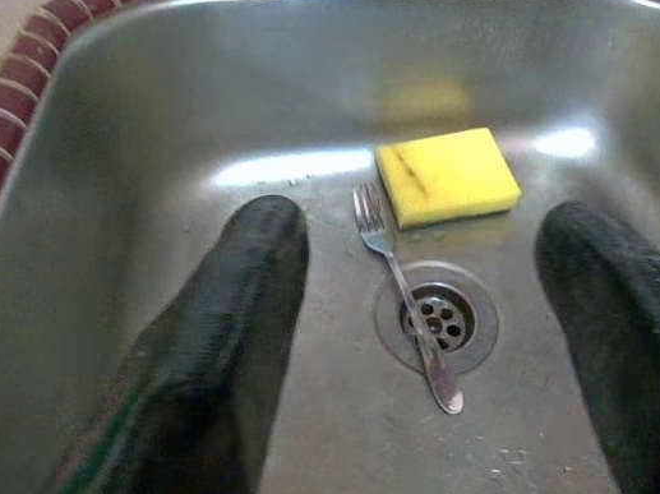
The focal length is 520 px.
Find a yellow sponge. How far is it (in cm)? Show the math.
Position in the image: (450, 176)
Edges: (386, 188), (507, 166)
Size in pixels = √((507 − 386)² + (188 − 166)²) = 123 px
Real size ≈ 9.5 cm
Depth = focal length × real size / size in pixels = 520 × 9.5 / 123 = 40.2 cm
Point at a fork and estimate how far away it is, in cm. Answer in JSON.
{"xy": [378, 240], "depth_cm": 36.7}
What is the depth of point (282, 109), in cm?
36.1
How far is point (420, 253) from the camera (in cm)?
36.6
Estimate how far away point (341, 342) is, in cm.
31.7
